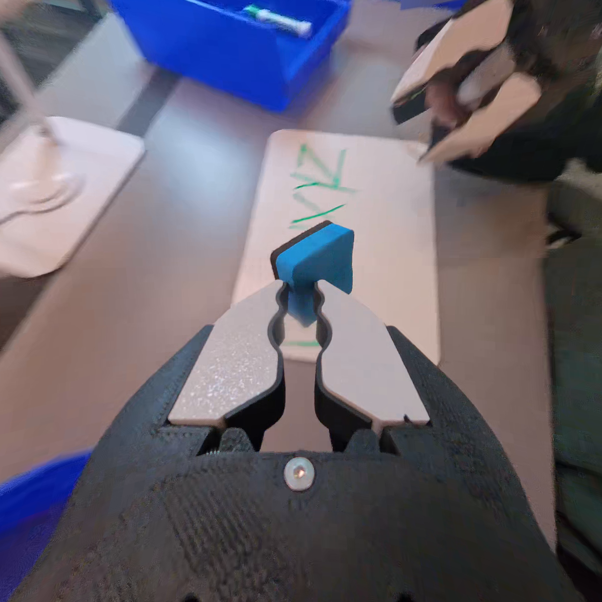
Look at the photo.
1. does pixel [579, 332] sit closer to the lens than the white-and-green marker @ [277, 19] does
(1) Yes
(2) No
1
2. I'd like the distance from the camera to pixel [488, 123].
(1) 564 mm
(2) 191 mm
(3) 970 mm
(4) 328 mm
2
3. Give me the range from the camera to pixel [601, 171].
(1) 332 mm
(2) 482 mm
1
